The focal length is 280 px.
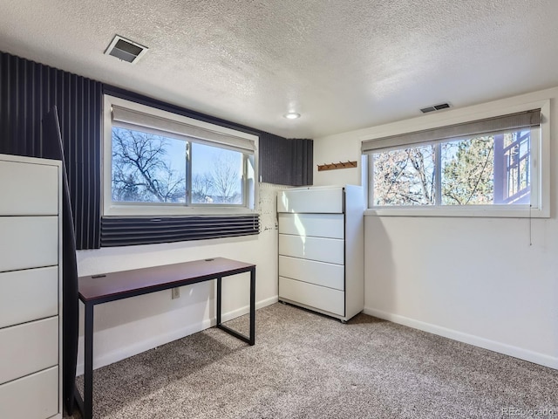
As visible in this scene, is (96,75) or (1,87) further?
(96,75)

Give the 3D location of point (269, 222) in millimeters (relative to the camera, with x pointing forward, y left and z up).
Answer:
(3580, 117, -162)

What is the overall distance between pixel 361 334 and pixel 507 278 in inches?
54.0

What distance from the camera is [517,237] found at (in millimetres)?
2367

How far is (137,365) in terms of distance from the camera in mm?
2197

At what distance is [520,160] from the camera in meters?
2.45

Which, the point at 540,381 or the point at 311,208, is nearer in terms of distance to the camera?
the point at 540,381

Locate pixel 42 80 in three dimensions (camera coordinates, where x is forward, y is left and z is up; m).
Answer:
(1.86, 1.58, 0.86)

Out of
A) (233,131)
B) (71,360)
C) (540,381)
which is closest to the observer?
(71,360)

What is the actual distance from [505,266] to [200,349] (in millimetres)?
2739

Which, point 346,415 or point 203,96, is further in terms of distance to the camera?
point 203,96

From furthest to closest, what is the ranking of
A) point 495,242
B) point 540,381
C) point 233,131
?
1. point 233,131
2. point 495,242
3. point 540,381

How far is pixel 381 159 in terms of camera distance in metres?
3.36

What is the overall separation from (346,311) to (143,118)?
2.72m

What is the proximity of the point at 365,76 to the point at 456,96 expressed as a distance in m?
0.93

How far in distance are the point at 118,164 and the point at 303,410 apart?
2300mm

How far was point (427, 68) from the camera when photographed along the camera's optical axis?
1.91 metres

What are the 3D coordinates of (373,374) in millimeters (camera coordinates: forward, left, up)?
(2086, -705, -1231)

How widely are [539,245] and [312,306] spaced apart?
85.5 inches

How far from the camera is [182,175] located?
278 centimetres

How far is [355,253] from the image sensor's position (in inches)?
124

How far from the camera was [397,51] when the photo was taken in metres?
1.71

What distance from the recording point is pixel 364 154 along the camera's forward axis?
3.35m
